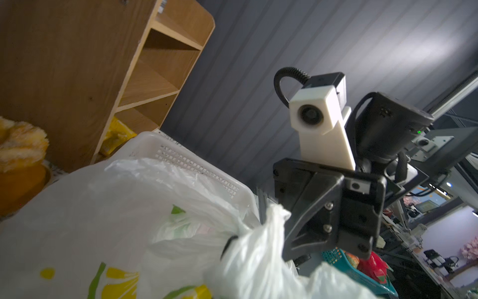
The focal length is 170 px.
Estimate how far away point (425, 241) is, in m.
2.18
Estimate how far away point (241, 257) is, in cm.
7.6
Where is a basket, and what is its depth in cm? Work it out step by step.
Position in the image: (151, 145)
Edge pixels: (125, 143), (253, 194)
Size in pixels = √((253 − 125)² + (194 − 143)²) = 138 px
Actual size ≈ 34.8 cm
Depth = focal length × actual size / size in pixels = 170 × 34.8 / 138 = 42.9 cm
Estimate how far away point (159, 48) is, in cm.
52.2
